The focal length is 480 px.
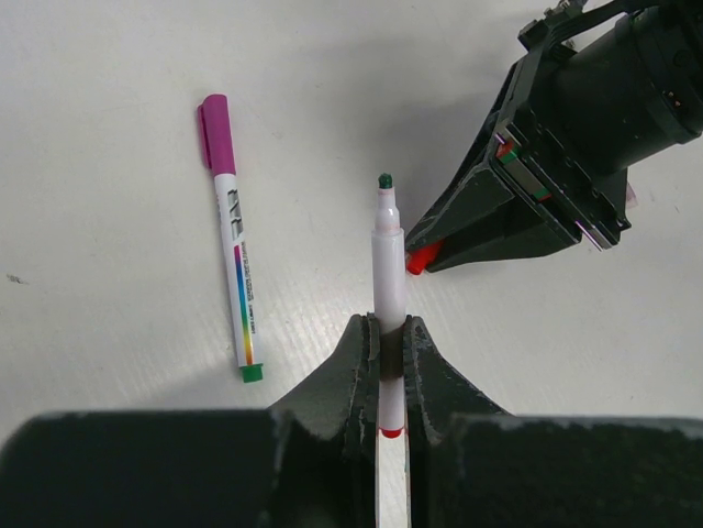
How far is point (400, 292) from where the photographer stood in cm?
13.1

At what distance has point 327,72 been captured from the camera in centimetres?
27.8

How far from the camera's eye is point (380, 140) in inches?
11.02

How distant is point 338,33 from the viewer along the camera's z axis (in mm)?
286

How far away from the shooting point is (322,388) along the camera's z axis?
0.089 m

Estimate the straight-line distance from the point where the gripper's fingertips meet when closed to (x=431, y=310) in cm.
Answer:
12.3

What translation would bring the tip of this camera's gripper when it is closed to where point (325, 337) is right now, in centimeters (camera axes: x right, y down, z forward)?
(-2.6, 1.7, 9.5)

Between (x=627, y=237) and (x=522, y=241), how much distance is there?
0.169 metres

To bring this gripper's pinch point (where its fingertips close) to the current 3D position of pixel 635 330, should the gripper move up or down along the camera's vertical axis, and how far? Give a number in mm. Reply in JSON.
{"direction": "down", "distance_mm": 28}

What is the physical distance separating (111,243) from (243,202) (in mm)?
61

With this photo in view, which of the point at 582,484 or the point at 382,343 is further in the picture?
the point at 382,343

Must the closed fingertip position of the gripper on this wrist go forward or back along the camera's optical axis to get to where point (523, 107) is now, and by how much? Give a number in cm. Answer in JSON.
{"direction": "forward", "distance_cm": 4.3}

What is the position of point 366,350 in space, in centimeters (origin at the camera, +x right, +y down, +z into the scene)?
(0.4, 2.0, 11.2)

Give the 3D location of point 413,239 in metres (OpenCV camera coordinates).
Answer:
(0.034, -0.013, 0.259)

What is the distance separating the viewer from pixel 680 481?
29mm

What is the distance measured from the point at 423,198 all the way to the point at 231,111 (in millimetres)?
115

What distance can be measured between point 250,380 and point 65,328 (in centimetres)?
7.8

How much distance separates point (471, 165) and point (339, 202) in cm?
7.4

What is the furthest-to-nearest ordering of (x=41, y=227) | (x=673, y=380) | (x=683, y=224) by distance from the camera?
(x=683, y=224), (x=673, y=380), (x=41, y=227)

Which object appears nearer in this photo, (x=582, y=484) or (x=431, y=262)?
(x=582, y=484)

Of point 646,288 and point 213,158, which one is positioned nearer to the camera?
point 213,158

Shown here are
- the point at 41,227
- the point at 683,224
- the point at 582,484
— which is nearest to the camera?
the point at 582,484

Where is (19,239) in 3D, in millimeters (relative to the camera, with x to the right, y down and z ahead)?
(-136, -10, 209)

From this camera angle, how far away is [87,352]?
0.682 feet

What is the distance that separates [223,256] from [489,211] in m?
0.128

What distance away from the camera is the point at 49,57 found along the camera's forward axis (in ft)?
0.749

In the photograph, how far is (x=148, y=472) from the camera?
33 mm
